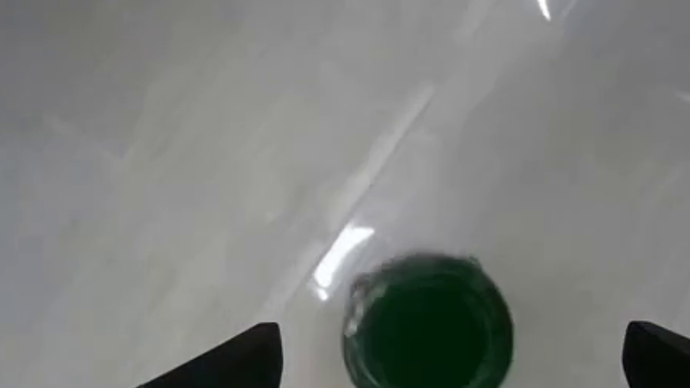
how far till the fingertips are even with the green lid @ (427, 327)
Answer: 18 mm.
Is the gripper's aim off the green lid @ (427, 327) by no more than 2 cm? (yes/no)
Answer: Yes.
